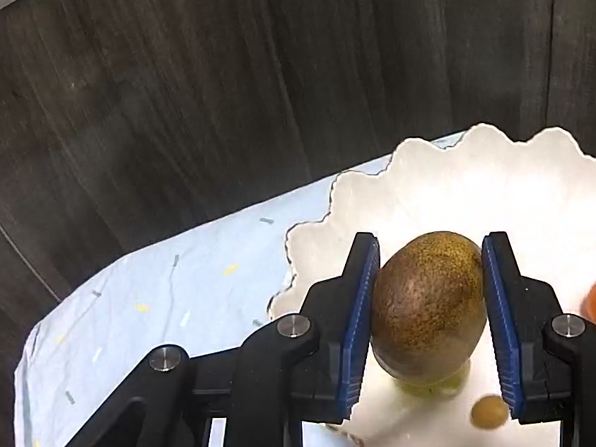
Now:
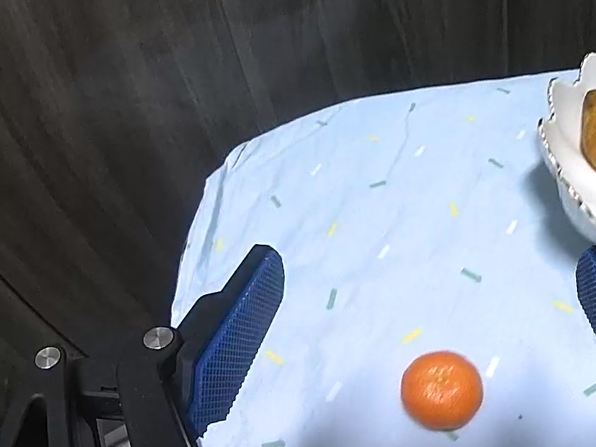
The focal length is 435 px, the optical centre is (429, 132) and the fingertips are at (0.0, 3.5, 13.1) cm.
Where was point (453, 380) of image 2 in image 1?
out of view
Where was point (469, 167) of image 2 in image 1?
[235, 332]
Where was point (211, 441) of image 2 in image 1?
out of view
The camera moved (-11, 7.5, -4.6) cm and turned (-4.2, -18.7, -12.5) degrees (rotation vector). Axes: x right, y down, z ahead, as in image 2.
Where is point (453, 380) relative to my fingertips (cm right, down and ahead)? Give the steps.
Match in image 1: out of view, so can't triangulate
Depth ≈ 19.8 cm
Right of the camera ≈ 1.2 cm
Down from the camera ≈ 12.8 cm
From the fingertips = (right, down, depth) - fingertips = (1.2, 12.8, 19.8) - (0.0, 3.5, 13.1) = (1.2, 9.3, 6.7) cm
Between the fingers? no
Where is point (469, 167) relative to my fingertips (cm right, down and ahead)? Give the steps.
Match in image 1: (235, 332)
Lens distortion: too large to triangulate
Depth ≈ 37.2 cm
Right of the camera = (x - centre x) * depth / focal length = (469 - 429) * 37.2 / 435 = 3.4 cm
Down from the camera = (y - centre y) * depth / focal length = (167 - 132) * 37.2 / 435 = 3.0 cm
From the fingertips = (right, down, depth) - fingertips = (3.4, 3.0, 37.2) - (0.0, 3.5, 13.1) = (3.4, -0.5, 24.1) cm
Between the fingers? no
